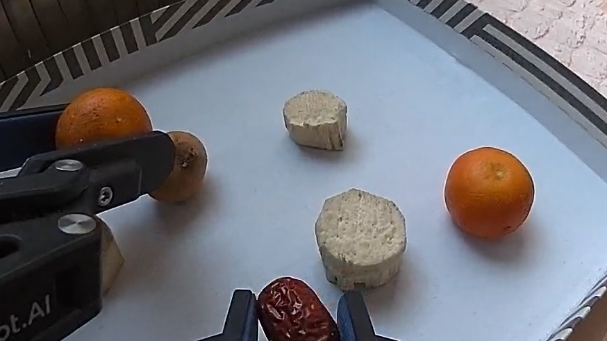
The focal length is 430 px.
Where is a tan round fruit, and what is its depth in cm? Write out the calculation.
Location: (183, 184)
Opposite edges: (172, 201), (192, 135)
Apparent size = √((192 − 172)² + (201 − 135)²) = 69 px
Physical size ≈ 2.6 cm
Depth = focal length × physical size ÷ apparent size = 430 × 2.6 ÷ 69 = 16.2 cm
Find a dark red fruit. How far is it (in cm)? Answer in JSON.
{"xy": [303, 332], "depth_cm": 10.8}
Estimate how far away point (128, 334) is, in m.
0.137
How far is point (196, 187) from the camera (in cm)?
16.2
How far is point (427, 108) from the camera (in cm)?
19.8
